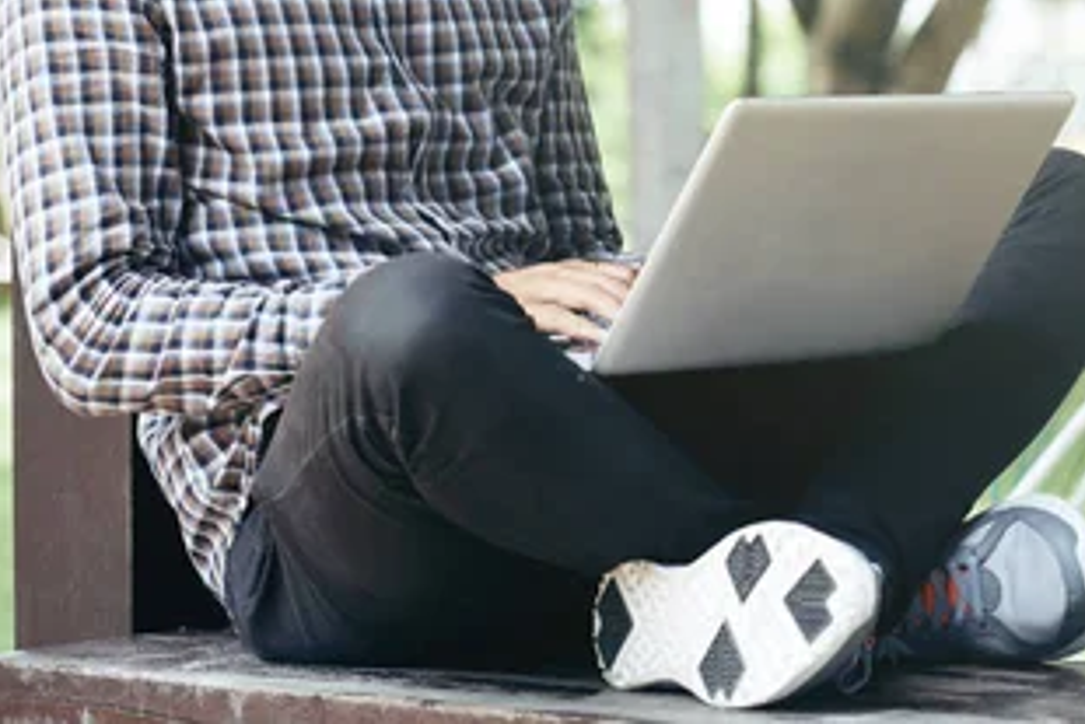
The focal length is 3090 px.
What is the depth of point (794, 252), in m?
2.355
